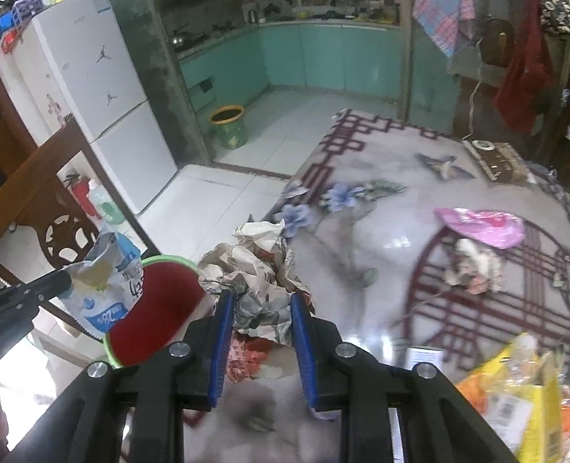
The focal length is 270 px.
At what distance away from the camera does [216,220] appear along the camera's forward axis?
148.5cm

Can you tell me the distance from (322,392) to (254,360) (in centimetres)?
7.8

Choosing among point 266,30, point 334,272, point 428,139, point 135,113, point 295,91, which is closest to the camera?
point 334,272

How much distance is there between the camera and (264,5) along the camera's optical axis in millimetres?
2249

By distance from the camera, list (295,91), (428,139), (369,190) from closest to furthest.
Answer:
(369,190) < (428,139) < (295,91)

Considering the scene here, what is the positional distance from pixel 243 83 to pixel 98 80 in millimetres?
1469

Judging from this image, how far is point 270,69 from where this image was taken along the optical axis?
2.476 m

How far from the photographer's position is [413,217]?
0.396 m

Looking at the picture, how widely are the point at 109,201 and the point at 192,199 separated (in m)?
0.559

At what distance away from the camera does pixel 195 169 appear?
184.4cm

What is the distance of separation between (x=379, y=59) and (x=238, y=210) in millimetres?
1823

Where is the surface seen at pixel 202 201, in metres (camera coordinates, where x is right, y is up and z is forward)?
(-0.507, 0.184, 1.606)

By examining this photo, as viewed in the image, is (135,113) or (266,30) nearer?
(135,113)

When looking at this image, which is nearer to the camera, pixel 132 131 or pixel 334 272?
pixel 334 272

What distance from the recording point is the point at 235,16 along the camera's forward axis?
2.297m

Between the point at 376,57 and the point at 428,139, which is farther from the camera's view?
the point at 376,57

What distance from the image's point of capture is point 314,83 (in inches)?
94.98

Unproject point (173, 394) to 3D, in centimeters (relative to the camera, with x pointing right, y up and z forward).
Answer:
(-2.9, -4.4, 5.8)

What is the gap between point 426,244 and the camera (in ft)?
1.184

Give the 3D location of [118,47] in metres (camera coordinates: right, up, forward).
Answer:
(-0.908, 1.050, 1.044)

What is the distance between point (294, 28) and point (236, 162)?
148.7 cm

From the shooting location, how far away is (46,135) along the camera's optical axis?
120.4 cm

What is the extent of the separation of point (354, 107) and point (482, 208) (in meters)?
2.076
